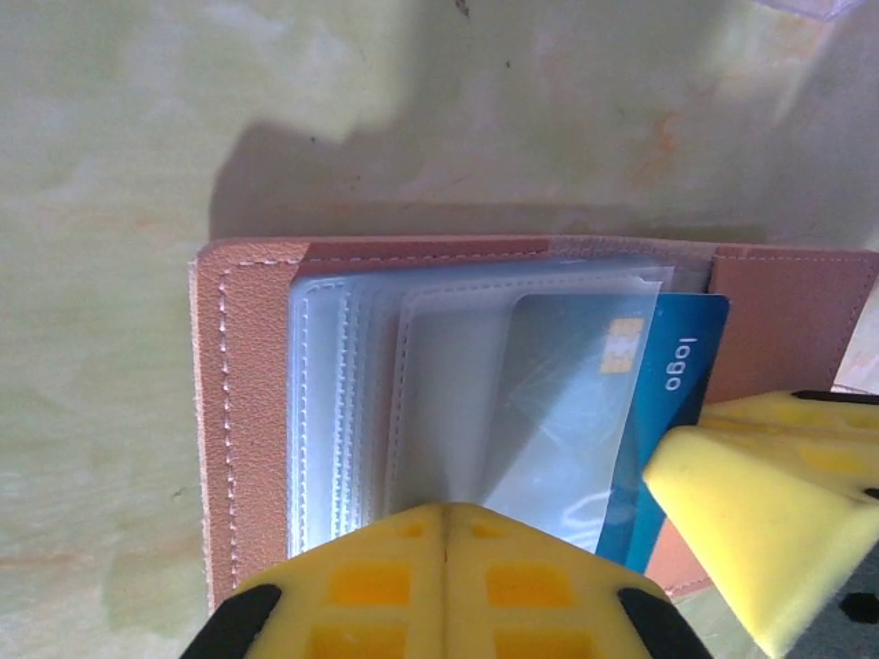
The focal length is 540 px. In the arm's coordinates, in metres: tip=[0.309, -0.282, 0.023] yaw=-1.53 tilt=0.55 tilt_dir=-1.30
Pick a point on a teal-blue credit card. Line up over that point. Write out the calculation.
Teal-blue credit card: at (683, 363)
Where the gripper would land: (445, 497)
Offset right in the picture ≈ 0.053 m
Offset up in the picture ≈ 0.016 m
Picture right, in the arm's axes = (cos(yaw), sin(yaw)) = (cos(-1.53), sin(-1.53)) = (0.041, -0.999)
Picture up, in the arm's axes = (-sin(yaw), cos(yaw)) = (0.999, 0.041)
Move = offset right * picture right + offset up * picture up = 0.053 * (0.041, -0.999) + 0.016 * (0.999, 0.041) = (0.018, -0.052) m
Goal = tip + move = (0.309, -0.282) + (0.018, -0.052) = (0.327, -0.334) m
Length of the move = sqrt(0.018^2 + (-0.052)^2) = 0.055 m
Lined up before the move (within 0.02 m)? 0.055 >= 0.02, so no
